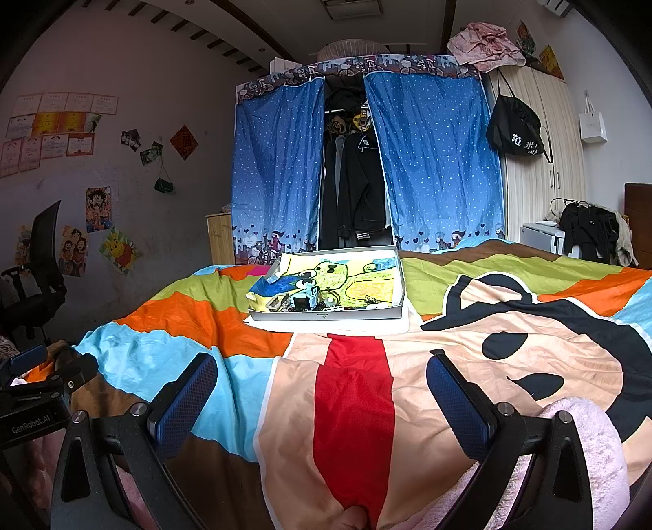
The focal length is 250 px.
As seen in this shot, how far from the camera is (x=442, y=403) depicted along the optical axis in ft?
0.286

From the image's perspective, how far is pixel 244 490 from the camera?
186 millimetres

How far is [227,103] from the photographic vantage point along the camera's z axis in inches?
101.90

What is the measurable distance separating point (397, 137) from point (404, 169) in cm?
18.7

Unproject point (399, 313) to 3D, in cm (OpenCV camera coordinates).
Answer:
(15.5, 5.9, 48.8)

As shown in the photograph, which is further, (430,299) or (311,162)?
(311,162)

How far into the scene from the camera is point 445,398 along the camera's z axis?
8.6 cm

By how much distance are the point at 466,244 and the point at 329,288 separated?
0.594m

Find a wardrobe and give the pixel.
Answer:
(542,171)

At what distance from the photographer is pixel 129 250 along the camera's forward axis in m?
1.713

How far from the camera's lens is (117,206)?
153.7 centimetres

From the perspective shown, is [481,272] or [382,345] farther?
[481,272]

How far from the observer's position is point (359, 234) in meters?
1.462

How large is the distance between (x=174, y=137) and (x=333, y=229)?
2.125 metres

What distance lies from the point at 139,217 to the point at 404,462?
2484mm

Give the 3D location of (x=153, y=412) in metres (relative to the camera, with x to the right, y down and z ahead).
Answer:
(-0.057, 0.043, 0.062)

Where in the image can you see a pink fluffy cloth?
(603, 456)

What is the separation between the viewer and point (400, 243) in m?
1.279

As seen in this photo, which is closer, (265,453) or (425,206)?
(265,453)
